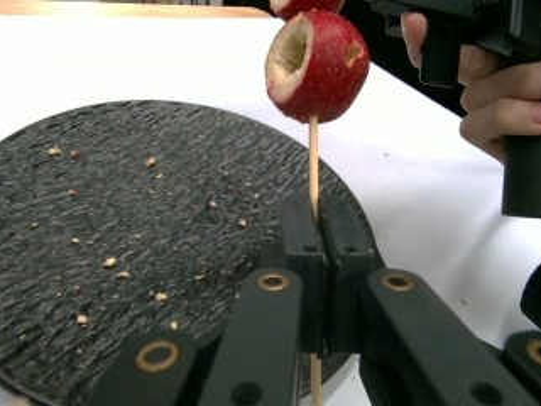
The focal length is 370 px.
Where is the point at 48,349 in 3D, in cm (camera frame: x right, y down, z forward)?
(-7.9, 5.2, 13.0)

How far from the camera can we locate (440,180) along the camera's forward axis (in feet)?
1.081

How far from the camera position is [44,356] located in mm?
128

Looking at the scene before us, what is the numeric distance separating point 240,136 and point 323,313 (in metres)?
0.196

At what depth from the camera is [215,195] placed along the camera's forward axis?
0.733ft

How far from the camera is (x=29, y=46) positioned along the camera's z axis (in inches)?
12.07

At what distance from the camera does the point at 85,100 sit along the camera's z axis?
0.273 metres

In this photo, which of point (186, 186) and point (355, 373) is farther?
point (186, 186)

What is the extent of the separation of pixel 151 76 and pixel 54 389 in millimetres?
269

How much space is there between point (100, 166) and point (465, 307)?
0.234 m

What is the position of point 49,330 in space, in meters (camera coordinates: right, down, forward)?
(-0.082, 0.047, 0.136)

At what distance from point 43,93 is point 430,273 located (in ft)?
0.975

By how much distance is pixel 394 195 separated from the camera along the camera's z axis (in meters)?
0.293

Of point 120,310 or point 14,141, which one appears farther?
point 14,141

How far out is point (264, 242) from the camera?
0.206 metres

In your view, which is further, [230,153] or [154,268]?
[230,153]

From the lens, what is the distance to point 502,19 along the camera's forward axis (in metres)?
0.152

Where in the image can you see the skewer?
(311, 161)
